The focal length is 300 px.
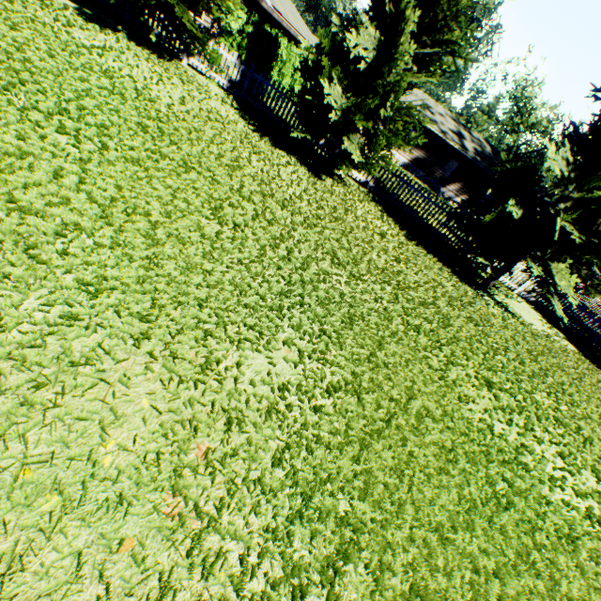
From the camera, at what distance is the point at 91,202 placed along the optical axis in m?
3.49

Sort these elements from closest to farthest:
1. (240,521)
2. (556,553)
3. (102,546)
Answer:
1. (102,546)
2. (240,521)
3. (556,553)

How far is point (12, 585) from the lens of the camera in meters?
1.39

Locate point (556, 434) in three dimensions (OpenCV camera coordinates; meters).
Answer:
(4.89, 2.56, 5.74)

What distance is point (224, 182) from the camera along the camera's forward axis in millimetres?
5773

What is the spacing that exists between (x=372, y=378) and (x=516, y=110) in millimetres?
66971

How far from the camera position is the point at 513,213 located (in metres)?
8.92

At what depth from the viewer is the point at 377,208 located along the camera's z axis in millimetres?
11312

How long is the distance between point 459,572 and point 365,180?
12.5 metres

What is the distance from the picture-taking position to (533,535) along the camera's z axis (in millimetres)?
3420

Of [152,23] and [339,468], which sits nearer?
[339,468]

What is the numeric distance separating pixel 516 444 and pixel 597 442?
11.9ft

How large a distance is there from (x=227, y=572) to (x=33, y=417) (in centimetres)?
156

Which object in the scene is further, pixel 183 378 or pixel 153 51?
pixel 153 51

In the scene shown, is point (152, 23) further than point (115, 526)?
Yes

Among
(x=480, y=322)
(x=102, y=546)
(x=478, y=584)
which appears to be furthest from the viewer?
(x=480, y=322)

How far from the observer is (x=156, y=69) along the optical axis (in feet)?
29.5

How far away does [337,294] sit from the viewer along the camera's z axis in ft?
16.5

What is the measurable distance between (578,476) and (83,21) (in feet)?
51.4

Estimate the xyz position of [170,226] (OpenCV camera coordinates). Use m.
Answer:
(-1.69, -0.96, 3.89)

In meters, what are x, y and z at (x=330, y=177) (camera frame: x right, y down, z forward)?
(1.05, -4.36, 10.70)

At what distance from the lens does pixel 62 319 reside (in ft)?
7.97

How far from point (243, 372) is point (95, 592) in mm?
1678
